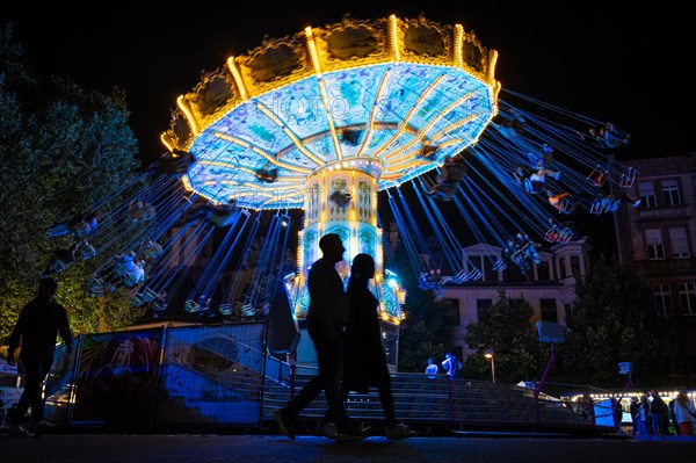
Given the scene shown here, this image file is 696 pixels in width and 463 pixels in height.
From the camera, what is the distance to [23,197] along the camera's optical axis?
16531 millimetres

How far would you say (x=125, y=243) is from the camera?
73.4ft

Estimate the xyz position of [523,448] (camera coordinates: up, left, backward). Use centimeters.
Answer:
(-194, -157, -514)

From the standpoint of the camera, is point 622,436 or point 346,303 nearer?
point 346,303

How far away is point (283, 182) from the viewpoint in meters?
21.3

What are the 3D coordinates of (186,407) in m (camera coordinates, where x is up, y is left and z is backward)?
(-2.64, 2.42, -8.61)

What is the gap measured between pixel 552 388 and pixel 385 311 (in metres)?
19.6

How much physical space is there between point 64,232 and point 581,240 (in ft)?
114

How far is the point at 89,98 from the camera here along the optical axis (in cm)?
2191

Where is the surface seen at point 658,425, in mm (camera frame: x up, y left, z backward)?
(-5402, -8653, -16047)

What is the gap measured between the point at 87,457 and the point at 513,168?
51.1 ft

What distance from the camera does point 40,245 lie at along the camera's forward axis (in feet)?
57.7

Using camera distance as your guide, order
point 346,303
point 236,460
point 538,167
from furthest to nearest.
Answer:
point 538,167, point 346,303, point 236,460

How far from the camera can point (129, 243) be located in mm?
22203

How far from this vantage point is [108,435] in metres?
7.18

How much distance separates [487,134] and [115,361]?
14927 millimetres

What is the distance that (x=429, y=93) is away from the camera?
16750 millimetres

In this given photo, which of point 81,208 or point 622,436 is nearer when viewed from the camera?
point 622,436

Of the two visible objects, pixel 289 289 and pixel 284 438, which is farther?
pixel 289 289

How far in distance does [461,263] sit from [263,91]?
32.6 meters

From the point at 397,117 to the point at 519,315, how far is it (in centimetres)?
2158

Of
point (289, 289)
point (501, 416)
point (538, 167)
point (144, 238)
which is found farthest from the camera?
point (144, 238)

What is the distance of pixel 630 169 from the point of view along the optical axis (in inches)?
575
